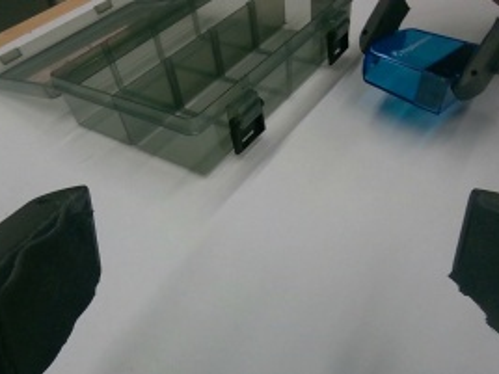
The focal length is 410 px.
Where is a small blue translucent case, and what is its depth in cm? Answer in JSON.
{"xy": [416, 60], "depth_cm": 23.4}
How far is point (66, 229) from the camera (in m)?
0.08
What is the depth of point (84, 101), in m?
0.27
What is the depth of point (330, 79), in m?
0.30
